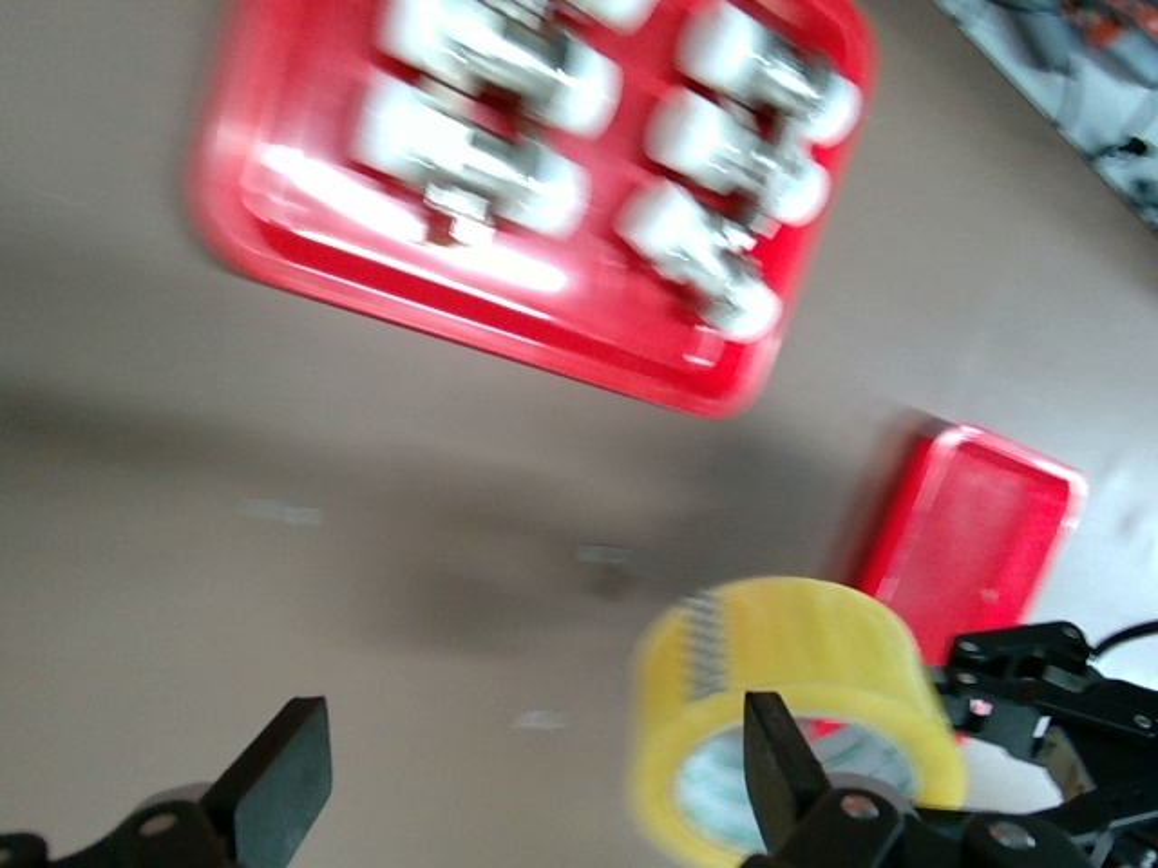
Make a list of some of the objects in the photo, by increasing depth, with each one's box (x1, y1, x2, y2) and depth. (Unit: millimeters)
- yellow tape roll: [628, 579, 966, 868]; 245 mm
- white and metal fitting: [353, 74, 590, 237]; 308 mm
- white and metal fitting: [378, 0, 622, 137]; 317 mm
- small red tray: [190, 0, 872, 416]; 326 mm
- white and metal fitting: [679, 0, 863, 146]; 368 mm
- white and metal fitting: [644, 89, 831, 233]; 377 mm
- white and metal fitting: [617, 179, 782, 342]; 393 mm
- small red tray: [856, 425, 1087, 664]; 674 mm

